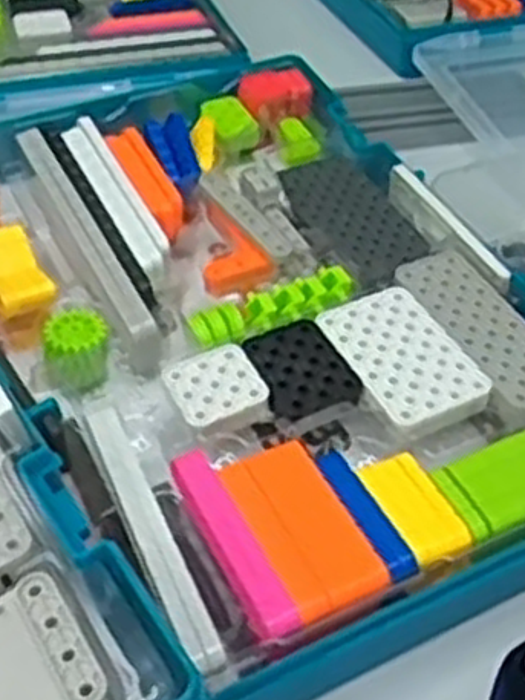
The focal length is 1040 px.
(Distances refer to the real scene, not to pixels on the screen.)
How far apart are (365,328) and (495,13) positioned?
1.328 ft

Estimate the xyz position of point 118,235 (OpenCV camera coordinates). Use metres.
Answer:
(-0.070, -0.057, 0.514)

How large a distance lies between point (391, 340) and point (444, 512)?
0.306 ft

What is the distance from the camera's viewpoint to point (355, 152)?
0.586 meters

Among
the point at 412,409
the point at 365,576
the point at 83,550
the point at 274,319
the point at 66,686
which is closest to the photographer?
the point at 66,686

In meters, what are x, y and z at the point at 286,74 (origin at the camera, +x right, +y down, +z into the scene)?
(0.014, -0.166, 0.618)

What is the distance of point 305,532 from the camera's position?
396 mm

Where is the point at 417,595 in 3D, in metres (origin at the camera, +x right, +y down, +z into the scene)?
(0.056, 0.088, 0.385)

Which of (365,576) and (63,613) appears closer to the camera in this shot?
(63,613)

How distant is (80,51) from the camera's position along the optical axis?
69.2 centimetres

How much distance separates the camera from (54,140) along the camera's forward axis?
1.868 ft

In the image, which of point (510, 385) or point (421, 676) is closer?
point (421, 676)

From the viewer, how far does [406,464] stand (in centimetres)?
42.1

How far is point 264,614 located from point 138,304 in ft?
0.544

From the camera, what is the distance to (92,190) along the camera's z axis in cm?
53.9

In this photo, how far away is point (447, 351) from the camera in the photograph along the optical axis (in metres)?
0.465

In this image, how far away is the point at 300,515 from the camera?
40.1 centimetres

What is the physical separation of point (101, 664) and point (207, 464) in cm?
11.9

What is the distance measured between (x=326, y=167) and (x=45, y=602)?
0.326 meters

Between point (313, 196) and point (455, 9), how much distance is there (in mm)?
301

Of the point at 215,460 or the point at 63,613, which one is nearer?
the point at 63,613

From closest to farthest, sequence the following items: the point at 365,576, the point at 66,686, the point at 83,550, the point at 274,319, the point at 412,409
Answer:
the point at 66,686
the point at 83,550
the point at 365,576
the point at 412,409
the point at 274,319

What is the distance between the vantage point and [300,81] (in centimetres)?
61.2
